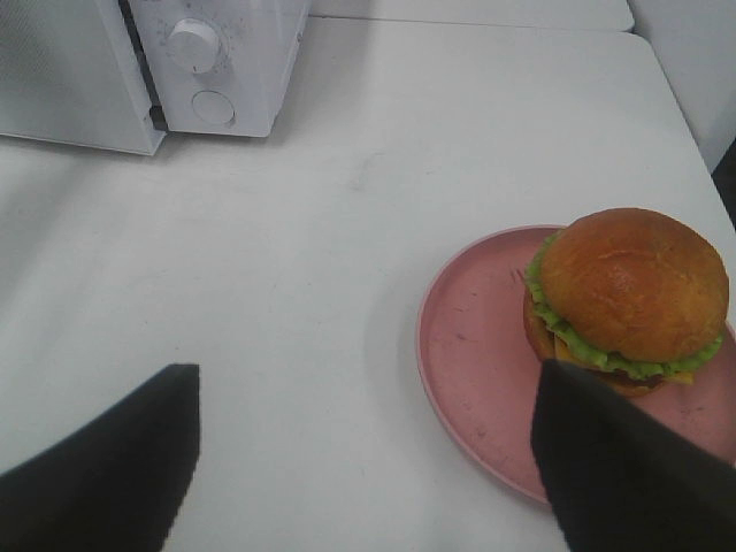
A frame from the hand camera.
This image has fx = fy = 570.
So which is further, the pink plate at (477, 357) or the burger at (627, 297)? The pink plate.
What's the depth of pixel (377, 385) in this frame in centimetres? 38.2 centimeters.
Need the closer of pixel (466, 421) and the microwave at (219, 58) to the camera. Pixel (466, 421).
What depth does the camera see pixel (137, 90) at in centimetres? 48.7 centimeters.
